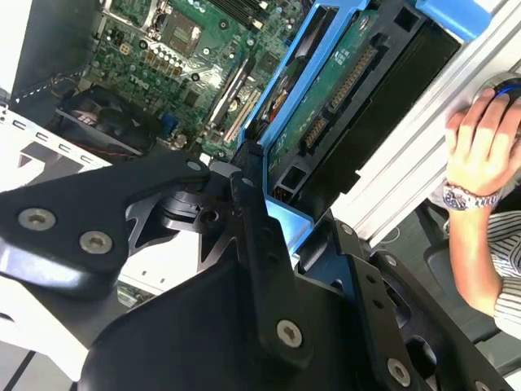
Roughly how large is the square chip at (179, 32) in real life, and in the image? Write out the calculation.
True span ≈ 4.1 cm
Edge pixels: (167, 25), (197, 43)
Span in pixels = sqrt((197 - 167)^2 + (43 - 25)^2) = 35 px
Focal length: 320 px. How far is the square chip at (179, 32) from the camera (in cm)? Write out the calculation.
Distance from the camera = focal length * true span / span in pixels = 320 * 4.1 / 35 = 37.5 cm
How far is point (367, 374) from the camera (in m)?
0.067
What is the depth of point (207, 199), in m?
0.112
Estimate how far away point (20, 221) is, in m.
0.063
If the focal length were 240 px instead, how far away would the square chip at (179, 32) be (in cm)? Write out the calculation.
Distance from the camera = focal length * true span / span in pixels = 240 * 4.1 / 35 = 28.1 cm
